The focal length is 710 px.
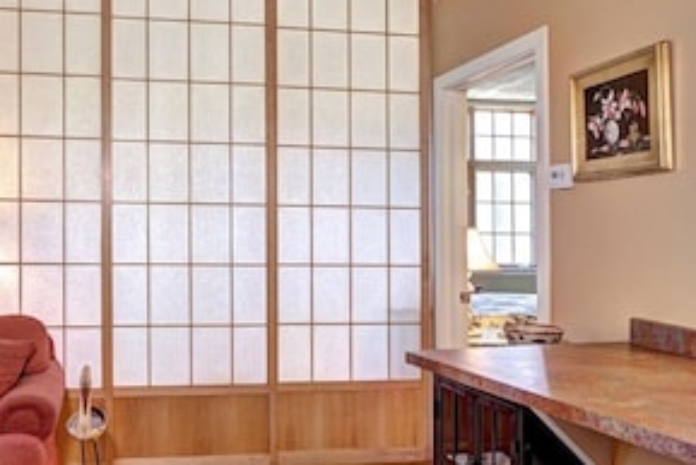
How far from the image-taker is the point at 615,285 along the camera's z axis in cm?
253

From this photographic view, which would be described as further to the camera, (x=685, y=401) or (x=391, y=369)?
(x=391, y=369)

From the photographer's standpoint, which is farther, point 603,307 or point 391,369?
point 391,369

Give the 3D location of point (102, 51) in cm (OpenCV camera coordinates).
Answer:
(-130, -95, 356)

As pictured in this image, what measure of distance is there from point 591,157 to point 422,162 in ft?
5.10

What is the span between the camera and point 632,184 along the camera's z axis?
2.46 metres

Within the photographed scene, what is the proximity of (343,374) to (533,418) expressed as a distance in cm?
187

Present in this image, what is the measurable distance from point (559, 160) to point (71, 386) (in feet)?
8.37

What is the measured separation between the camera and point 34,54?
11.4 feet

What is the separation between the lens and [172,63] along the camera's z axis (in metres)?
3.68

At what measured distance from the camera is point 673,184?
2283mm

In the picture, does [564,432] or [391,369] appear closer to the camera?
[564,432]

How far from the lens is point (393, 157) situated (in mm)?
4101

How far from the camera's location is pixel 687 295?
2227 mm

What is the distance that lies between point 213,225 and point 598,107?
202cm

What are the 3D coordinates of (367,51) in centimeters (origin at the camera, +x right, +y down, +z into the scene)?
(9, -102, 403)

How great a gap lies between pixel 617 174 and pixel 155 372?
2419 millimetres

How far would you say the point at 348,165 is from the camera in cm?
400

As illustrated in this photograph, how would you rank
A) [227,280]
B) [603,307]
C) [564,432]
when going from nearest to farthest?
[564,432]
[603,307]
[227,280]

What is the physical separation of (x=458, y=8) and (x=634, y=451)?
2.42m

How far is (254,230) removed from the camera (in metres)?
3.84

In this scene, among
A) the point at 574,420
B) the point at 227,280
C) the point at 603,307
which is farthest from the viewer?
the point at 227,280

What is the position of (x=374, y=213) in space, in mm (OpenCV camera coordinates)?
(124, -111, 4064)
